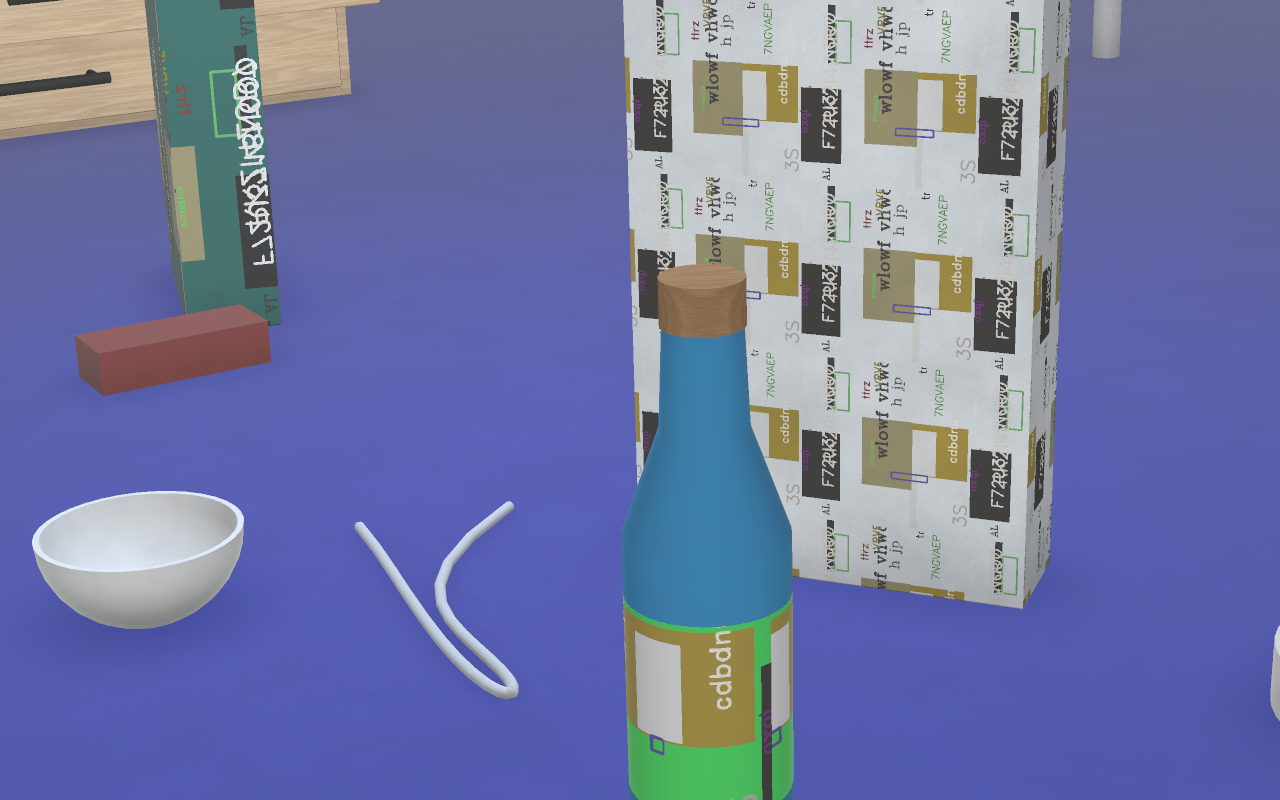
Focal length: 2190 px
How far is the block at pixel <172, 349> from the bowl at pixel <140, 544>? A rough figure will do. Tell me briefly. ~31 centimeters
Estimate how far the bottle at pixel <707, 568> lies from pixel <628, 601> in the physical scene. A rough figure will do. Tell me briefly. Best guess: 4 centimeters.
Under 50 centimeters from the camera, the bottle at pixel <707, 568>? No
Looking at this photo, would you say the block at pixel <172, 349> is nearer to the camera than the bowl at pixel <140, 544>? No
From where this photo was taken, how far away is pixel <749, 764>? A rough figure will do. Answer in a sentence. Its depth is about 77 centimeters.
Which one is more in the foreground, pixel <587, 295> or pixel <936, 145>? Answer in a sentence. Pixel <936, 145> is closer.
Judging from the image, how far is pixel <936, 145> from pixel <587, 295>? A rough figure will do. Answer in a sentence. That's roughly 58 centimeters.
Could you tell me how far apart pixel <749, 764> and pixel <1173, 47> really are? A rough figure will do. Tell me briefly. 172 centimeters or so.
